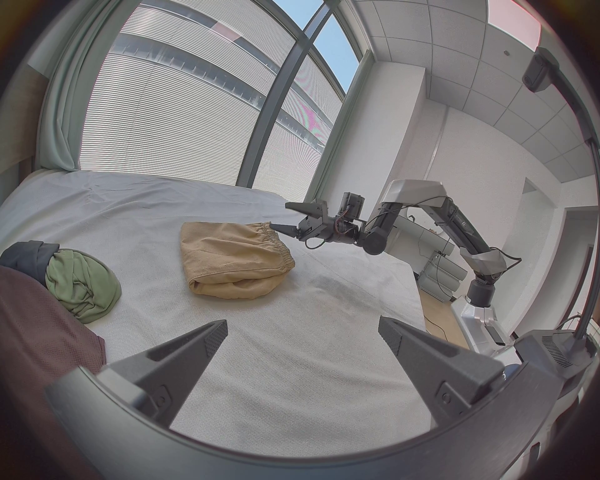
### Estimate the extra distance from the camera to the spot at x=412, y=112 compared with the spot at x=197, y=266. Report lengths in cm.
122.5cm

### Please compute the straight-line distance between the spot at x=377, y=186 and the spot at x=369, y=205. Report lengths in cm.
25.2cm

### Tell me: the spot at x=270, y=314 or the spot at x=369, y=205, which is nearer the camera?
the spot at x=270, y=314

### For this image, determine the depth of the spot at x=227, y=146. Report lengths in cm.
116.1cm

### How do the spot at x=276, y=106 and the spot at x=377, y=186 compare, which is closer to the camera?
the spot at x=276, y=106

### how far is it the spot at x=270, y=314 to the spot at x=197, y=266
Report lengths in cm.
14.7cm

